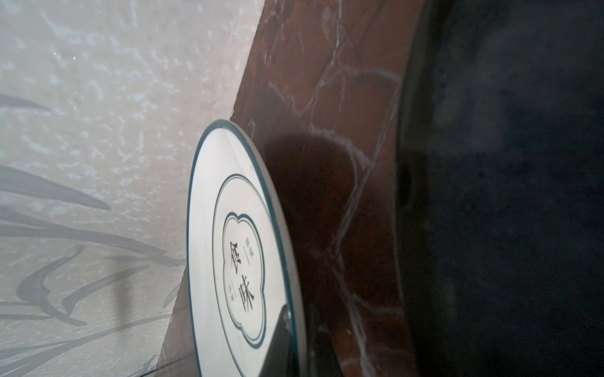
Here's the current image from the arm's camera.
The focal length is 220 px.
Find the real distance, not the image one, between the spot at pixel [142, 330] and the spot at pixel [378, 163]. (in meters) Answer: 0.629
How much more remote from the camera is the spot at pixel [149, 351] than the spot at pixel [378, 163] (meters)? Answer: 0.500
What's the camera depth reading for the spot at pixel [115, 145] (meters)? Answer: 0.210
Say the depth of the spot at pixel [59, 349]. (in meters) Answer: 0.393
